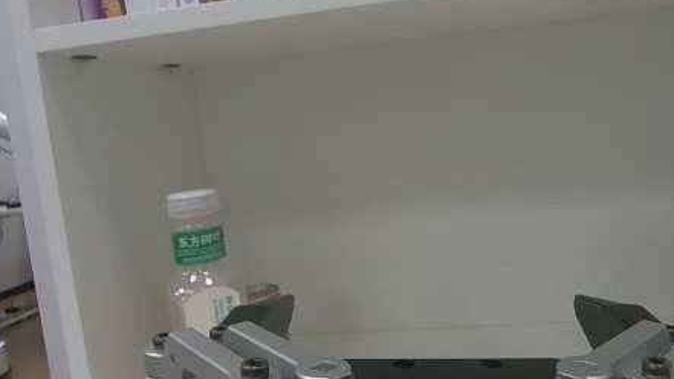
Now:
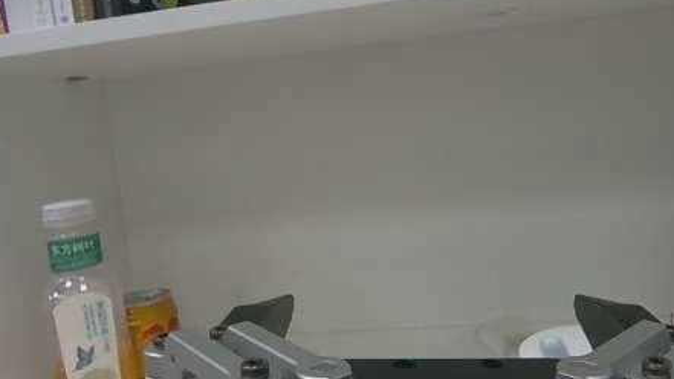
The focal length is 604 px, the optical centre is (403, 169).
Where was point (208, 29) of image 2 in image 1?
[360, 8]
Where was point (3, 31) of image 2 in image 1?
[120, 13]
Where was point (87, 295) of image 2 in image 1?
[216, 290]
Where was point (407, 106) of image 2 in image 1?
[517, 94]
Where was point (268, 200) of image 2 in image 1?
[367, 193]
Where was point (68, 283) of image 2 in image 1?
[192, 277]
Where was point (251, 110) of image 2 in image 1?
[351, 99]
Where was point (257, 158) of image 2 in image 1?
[356, 148]
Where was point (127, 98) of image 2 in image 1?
[219, 87]
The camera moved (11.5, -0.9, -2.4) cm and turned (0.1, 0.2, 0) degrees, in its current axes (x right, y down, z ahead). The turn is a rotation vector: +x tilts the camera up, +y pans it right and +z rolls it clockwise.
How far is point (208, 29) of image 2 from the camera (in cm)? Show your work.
In image 1: (360, 8)
Lens distortion: small
With the camera's turn undone = (360, 8) rotated by (-0.1, -0.2, 0) degrees = (358, 9)
Parallax in x = 358 - 208 = 150 px
Pixels from centre = 358 - 403 = -45 px
Depth = (focal length * move right - pixels from centre * move ahead) / parallax = (604 * 11.5 - (-45) * (-2.4)) / 150 = (6946 - 108) / 150 = 6838 / 150 = 45.6 cm
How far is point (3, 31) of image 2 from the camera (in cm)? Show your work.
In image 1: (120, 13)
Lens distortion: small
With the camera's turn undone = (120, 13) rotated by (-0.1, -0.2, 0) degrees = (118, 14)
Parallax in x = 118 - 3 = 115 px
Pixels from centre = 118 - 403 = -285 px
Depth = (focal length * move right - pixels from centre * move ahead) / parallax = (604 * 11.5 - (-285) * (-2.4)) / 115 = (6946 - 684) / 115 = 6262 / 115 = 54.5 cm
